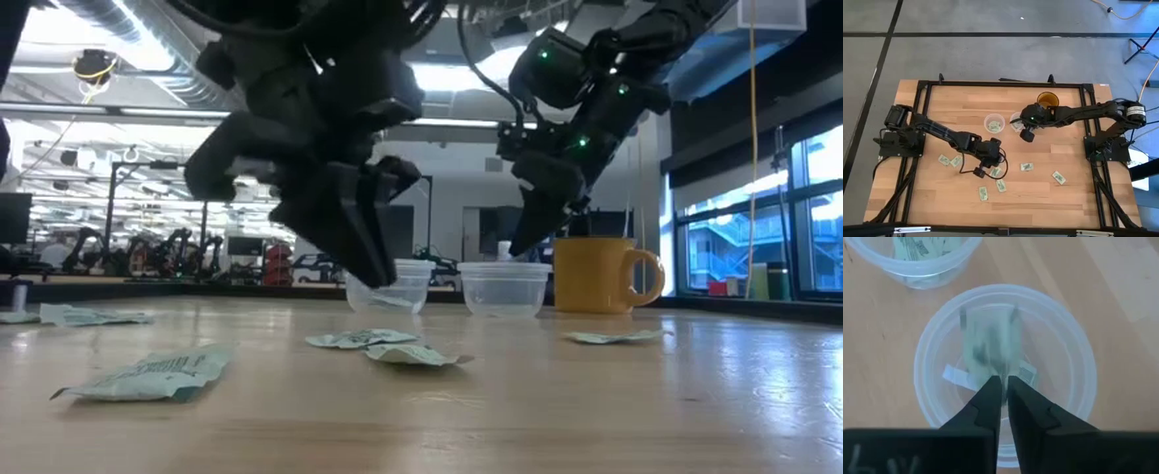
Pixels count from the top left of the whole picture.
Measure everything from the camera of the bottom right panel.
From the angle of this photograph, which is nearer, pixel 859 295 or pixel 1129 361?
pixel 859 295

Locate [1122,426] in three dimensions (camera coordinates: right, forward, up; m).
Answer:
(0.096, 0.177, -0.056)

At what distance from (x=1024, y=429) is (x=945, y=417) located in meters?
0.054

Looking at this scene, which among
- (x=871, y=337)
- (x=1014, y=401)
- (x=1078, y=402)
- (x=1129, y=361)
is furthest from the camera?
(x=1129, y=361)

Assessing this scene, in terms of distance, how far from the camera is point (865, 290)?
0.567 ft

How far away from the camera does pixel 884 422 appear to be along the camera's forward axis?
148mm

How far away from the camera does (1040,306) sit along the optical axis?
13.9 cm

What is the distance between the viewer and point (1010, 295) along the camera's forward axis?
135 mm

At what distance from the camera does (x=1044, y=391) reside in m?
0.171

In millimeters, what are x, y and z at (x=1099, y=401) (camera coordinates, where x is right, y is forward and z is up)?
(80, 179, -37)

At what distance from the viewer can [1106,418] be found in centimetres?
17.6

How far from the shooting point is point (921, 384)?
0.112 m

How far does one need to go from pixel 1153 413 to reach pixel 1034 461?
0.159 metres

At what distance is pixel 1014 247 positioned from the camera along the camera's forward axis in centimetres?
20.8

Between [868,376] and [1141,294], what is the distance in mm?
254

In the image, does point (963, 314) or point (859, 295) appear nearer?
point (963, 314)

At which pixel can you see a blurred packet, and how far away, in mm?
[988,342], 135 mm

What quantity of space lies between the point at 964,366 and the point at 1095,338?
0.117 m
